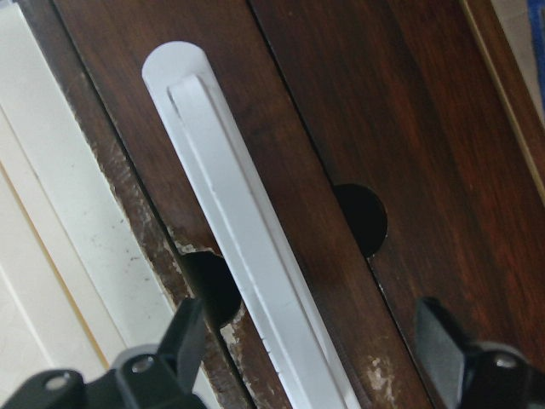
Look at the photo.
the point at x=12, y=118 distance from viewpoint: 17.8 centimeters
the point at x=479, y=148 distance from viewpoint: 20.1 centimeters
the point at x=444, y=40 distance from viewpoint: 19.7 centimeters
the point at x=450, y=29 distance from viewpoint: 19.7 centimeters
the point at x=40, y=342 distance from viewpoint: 18.4 centimeters
